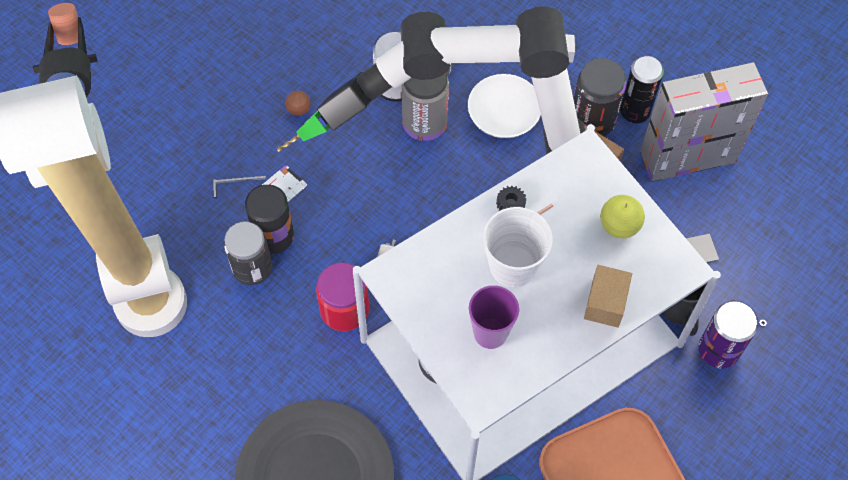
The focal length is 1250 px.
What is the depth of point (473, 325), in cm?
161.2
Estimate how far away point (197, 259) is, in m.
2.02
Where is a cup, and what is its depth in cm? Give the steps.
Pixel: (493, 315)
Opposite edges: (494, 285), (494, 348)
Apparent span = 348 - 285 = 63 px
Real span ≈ 8.6 cm
Depth = focal length * real span / apparent span = 1250 * 8.6 / 63 = 170.6 cm
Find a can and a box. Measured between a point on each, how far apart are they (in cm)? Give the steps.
Can: at (271, 216), depth ≈ 191.8 cm
Box: at (608, 296), depth ≈ 165.4 cm
Offset across the image ≈ 49.2 cm
Depth offset = 191.8 - 165.4 = 26.4 cm
Straight-line distance = sqrt(offset across the image^2 + depth offset^2) = sqrt(49.2^2 + 26.4^2) = 55.8 cm
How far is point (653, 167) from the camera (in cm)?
205.5
